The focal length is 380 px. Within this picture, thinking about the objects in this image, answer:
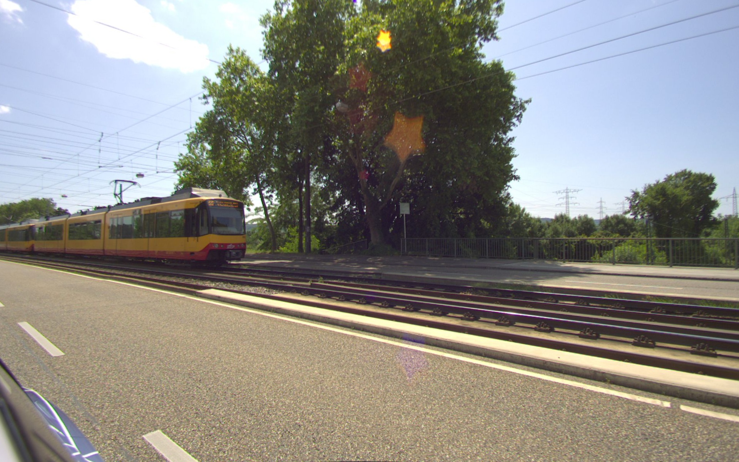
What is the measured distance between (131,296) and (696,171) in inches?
3122

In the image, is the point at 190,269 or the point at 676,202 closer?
the point at 190,269

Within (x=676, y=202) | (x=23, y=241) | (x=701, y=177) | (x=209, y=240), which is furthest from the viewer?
(x=701, y=177)

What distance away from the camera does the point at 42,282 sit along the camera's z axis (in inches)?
560

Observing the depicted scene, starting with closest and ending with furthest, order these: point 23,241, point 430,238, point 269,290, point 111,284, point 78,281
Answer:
point 269,290
point 111,284
point 78,281
point 430,238
point 23,241

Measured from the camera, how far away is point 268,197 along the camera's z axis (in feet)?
116

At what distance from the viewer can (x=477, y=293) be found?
10.5 metres

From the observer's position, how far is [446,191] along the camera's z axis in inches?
1140

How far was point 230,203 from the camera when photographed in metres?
16.9

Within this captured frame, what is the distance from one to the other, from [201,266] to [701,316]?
56.8 ft

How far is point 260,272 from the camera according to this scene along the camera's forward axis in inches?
695

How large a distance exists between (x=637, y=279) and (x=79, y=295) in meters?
16.6

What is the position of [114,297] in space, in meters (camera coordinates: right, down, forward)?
(-6.30, 1.66, 9.70)

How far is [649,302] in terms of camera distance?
815cm

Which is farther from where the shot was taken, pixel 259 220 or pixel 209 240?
pixel 259 220

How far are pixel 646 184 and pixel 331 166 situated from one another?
2092 inches

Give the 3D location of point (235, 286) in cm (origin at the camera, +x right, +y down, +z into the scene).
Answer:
(-427, 184, 1279)

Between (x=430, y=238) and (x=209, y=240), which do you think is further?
(x=430, y=238)

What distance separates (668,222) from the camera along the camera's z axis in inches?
2306

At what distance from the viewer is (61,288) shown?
1200cm

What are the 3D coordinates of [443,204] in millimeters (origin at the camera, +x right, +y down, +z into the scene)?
(5483, -1670, 26278)

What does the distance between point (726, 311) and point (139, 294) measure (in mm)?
13043

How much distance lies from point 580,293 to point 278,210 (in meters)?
31.0
